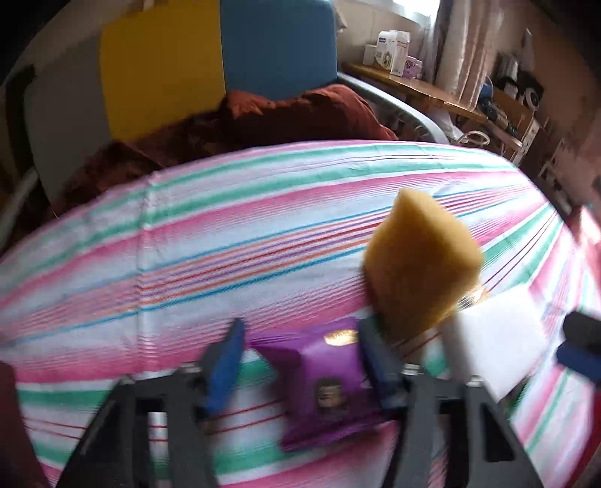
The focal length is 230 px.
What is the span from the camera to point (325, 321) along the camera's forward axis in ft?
0.420

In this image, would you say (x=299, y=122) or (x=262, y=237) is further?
(x=299, y=122)

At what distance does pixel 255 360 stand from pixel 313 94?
0.341m

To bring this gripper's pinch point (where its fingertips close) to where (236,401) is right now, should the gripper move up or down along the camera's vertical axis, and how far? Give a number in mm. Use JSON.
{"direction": "down", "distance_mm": 36}

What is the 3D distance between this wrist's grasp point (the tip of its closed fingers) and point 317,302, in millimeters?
16

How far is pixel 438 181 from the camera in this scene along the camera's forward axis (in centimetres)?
22.8

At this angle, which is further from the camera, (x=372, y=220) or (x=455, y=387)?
(x=372, y=220)

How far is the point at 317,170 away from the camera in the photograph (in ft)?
0.688

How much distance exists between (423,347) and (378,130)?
29.0cm

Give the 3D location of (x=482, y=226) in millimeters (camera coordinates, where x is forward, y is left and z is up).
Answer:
(193, -202, 39)

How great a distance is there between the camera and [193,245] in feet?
0.493

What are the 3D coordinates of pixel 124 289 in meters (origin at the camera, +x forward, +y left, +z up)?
(0.125, 0.120, -0.019)

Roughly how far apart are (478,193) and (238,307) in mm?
318

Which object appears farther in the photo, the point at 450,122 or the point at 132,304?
the point at 450,122

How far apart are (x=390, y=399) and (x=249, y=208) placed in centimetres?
15.8

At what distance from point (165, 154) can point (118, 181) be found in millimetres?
136

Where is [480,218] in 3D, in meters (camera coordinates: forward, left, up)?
(0.201, -0.208, 0.050)

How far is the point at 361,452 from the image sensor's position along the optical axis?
0.086 m

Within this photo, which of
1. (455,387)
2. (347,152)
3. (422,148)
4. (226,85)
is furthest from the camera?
(226,85)

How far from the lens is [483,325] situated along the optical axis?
0.090 metres

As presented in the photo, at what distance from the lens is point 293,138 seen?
303mm

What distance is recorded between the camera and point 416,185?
21.6cm

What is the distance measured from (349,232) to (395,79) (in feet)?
2.802

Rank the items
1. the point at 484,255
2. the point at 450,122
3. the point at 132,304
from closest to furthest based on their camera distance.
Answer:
the point at 132,304 < the point at 484,255 < the point at 450,122

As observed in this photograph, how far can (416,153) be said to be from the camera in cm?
26.2

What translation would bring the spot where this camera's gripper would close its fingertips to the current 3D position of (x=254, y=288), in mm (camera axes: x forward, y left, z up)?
(6, 26, 19)

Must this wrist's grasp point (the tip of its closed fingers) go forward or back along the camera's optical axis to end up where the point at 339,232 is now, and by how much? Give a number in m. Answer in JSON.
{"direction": "forward", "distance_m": 0.036}
